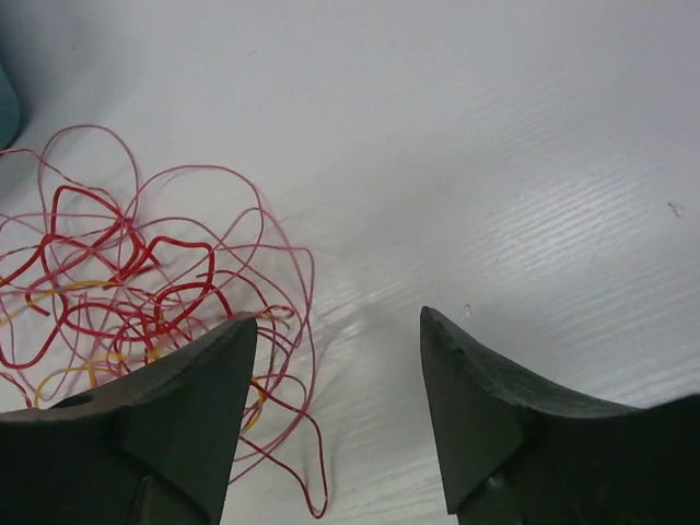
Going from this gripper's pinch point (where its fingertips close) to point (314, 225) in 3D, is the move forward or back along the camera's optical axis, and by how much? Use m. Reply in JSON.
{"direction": "forward", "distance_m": 0.077}

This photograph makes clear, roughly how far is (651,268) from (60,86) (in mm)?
369

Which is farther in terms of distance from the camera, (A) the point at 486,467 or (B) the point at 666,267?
(B) the point at 666,267

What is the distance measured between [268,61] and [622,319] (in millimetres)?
222

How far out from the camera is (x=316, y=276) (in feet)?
0.73

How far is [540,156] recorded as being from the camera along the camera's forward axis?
19.4cm

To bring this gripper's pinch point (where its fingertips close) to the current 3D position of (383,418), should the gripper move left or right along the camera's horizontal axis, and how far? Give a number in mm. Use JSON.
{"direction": "right", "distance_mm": 20}

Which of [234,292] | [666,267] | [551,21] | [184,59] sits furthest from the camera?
[184,59]

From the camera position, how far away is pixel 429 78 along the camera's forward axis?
8.41 inches

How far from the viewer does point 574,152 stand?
19.0 cm

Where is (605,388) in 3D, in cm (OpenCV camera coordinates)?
(10.5, 5.1, 17.8)

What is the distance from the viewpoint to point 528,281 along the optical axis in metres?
0.19

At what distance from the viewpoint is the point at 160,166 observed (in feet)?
0.86

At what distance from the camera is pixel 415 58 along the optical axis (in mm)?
217

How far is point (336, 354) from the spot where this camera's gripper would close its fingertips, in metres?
0.07

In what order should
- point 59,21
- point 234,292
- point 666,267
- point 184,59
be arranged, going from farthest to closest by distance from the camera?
point 59,21 → point 184,59 → point 234,292 → point 666,267

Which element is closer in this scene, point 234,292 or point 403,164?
point 403,164

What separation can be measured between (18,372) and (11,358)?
0.038 feet

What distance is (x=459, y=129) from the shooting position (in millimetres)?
207

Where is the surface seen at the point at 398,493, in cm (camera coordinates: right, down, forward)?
(2.2, 10.6, 20.0)

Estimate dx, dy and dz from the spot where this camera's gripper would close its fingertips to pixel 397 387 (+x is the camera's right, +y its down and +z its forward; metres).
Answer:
(0.027, 0.039, 0.055)

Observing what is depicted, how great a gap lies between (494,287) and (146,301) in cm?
19.7

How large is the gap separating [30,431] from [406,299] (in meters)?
0.17

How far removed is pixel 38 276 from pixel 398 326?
0.806 feet

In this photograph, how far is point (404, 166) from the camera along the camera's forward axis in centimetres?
21.3

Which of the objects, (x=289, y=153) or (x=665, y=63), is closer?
(x=665, y=63)

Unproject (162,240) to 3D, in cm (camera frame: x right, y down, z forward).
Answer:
(-11.2, -1.5, 25.5)
